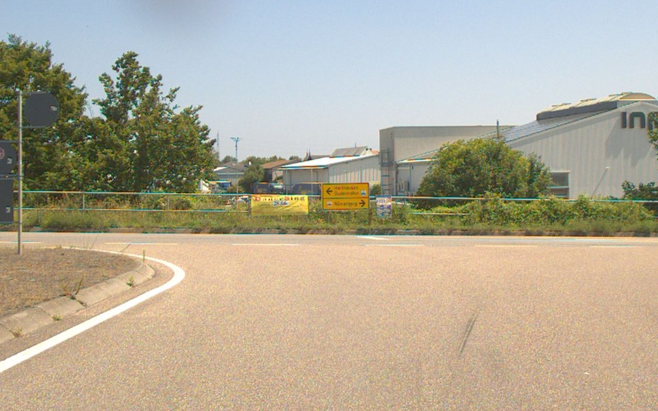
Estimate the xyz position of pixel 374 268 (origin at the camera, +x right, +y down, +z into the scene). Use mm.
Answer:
(754, 990, 16327)

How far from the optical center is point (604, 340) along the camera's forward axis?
8841 millimetres

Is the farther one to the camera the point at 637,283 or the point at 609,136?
the point at 609,136

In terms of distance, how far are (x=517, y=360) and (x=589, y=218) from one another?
32.0 m

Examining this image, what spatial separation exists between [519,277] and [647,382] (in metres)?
7.67

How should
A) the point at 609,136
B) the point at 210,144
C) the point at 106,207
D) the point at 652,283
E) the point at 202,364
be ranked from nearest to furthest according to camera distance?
the point at 202,364
the point at 652,283
the point at 106,207
the point at 210,144
the point at 609,136

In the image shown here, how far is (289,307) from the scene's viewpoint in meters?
11.1

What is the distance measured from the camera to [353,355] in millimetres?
8110

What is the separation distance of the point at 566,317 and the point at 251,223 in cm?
2447

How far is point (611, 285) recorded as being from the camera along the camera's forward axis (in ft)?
44.6

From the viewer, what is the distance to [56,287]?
1173 centimetres

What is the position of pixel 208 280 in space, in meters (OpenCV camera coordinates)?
(-1.71, 1.02, 14.09)

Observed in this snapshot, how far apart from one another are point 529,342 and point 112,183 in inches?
1288

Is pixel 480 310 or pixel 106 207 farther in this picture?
pixel 106 207

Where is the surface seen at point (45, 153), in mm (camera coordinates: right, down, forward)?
(-11012, -1929, 38214)

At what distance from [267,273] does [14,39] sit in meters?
27.7

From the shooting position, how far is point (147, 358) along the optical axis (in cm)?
799

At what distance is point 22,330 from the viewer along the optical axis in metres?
9.03

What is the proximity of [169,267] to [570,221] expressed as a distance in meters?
23.0

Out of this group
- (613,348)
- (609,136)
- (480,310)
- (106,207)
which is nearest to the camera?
(613,348)

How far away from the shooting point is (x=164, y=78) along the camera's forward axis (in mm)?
40979

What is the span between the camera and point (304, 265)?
16729mm

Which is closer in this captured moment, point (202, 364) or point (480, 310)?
point (202, 364)
